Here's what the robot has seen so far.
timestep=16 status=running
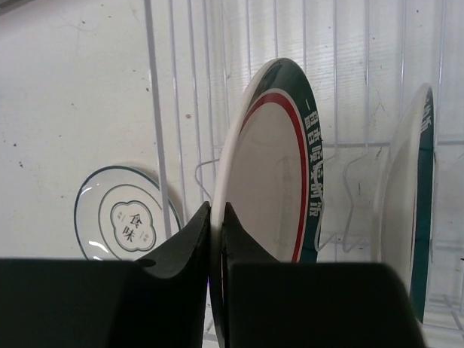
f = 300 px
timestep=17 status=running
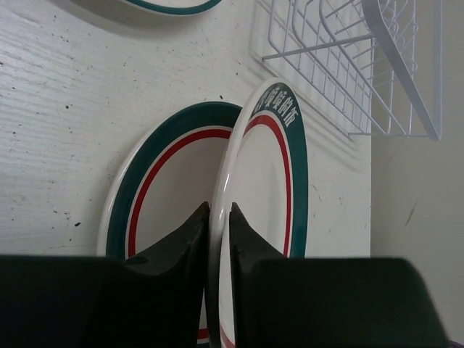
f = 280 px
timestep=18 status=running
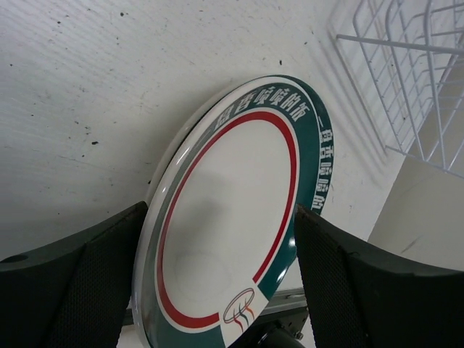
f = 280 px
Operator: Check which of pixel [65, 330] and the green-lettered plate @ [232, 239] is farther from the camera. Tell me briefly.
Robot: The more distant is the green-lettered plate @ [232, 239].
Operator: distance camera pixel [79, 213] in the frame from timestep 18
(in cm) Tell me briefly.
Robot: 15.3 cm.
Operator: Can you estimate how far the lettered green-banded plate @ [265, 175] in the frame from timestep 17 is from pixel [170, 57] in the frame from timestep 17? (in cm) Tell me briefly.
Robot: Looks like 11.2 cm.
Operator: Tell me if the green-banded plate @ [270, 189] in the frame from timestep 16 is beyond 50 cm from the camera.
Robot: no
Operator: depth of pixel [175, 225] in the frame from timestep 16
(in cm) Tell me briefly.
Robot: Looks like 42.6 cm.
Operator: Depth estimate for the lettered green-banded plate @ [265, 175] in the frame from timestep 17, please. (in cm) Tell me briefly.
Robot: About 22.4 cm from the camera.
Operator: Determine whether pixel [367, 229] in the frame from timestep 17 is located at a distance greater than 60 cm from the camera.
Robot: no
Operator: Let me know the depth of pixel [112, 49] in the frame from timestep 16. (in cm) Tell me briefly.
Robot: That's 41.7 cm.
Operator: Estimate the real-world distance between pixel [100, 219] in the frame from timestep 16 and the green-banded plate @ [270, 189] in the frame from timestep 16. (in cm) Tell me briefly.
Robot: Roughly 36.3 cm.
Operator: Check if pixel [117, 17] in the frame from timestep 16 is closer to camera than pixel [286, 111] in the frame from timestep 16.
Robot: no
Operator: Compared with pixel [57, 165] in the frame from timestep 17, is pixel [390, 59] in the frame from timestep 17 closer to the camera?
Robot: no
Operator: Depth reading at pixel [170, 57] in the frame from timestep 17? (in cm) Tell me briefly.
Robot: About 20.3 cm.
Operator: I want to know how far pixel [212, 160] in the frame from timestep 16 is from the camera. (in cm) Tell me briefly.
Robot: About 39.0 cm.
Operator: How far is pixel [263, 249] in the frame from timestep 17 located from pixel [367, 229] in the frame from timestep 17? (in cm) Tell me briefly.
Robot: I get 48.6 cm.
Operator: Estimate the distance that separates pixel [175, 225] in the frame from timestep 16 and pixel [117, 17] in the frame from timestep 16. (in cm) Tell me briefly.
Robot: My estimate is 30.2 cm.
